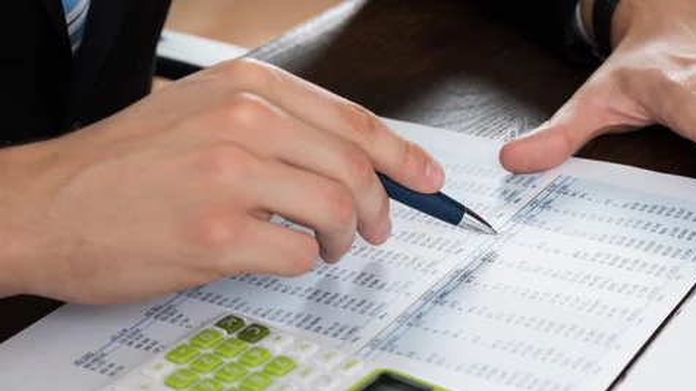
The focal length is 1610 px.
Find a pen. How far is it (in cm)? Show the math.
Position in the image: (437, 207)
Opposite edges: (378, 177), (495, 232)
Apparent size = √((495 − 378)² + (232 − 177)²) = 129 px
Actual size ≈ 5.5 cm
Depth = focal length × actual size ÷ apparent size = 1610 × 5.5 ÷ 129 = 68.6 cm
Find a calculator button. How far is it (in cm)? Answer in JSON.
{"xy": [144, 388], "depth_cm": 58.9}
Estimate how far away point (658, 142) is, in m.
0.79
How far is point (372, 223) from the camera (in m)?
0.66
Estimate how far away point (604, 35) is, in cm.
86.7
